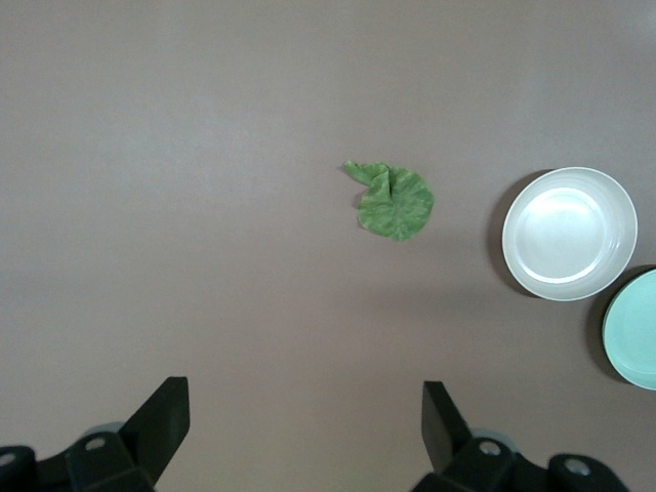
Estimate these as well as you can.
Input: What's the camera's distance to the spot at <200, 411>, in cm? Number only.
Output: 64.4
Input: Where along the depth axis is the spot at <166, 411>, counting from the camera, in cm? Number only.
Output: 13.0
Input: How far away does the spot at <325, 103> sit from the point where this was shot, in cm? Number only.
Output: 57.5
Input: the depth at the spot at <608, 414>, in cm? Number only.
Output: 64.5
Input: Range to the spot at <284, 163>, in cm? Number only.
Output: 58.8
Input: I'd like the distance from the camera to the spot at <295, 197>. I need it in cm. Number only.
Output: 59.5
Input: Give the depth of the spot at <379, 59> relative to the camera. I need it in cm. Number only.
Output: 56.7
